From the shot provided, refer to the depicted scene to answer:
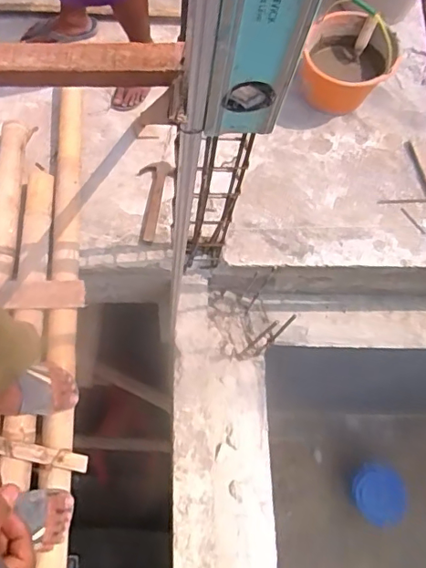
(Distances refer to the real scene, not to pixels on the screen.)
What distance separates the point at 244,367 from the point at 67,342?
67.8 centimetres

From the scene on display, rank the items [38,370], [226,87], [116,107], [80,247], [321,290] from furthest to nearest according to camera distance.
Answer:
1. [321,290]
2. [116,107]
3. [80,247]
4. [38,370]
5. [226,87]

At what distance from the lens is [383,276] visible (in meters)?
1.70

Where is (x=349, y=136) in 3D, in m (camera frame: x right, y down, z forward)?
(0.459, -0.506, 1.737)

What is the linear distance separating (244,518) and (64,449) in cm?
63.5

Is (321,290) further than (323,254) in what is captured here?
Yes

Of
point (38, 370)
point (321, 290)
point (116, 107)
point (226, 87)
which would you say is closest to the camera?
point (226, 87)

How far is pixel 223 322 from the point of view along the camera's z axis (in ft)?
5.94

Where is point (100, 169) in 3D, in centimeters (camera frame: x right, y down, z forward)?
(-37.0, -37.8, 161.7)

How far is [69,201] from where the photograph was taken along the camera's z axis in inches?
58.45

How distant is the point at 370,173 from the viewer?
1.71 m

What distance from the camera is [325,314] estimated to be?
192.1cm

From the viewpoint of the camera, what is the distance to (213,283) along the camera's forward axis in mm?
1733

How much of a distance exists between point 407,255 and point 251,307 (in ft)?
1.73

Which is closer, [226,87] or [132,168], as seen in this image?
[226,87]

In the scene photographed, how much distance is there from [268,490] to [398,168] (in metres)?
1.11

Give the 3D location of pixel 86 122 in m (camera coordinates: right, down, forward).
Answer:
(-0.434, -0.551, 1.652)

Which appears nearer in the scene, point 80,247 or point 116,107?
point 80,247

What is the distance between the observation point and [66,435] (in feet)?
4.34

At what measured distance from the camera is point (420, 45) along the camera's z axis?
6.074 feet

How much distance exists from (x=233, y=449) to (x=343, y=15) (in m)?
1.44

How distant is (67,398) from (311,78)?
1191mm

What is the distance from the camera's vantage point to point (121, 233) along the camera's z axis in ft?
5.08
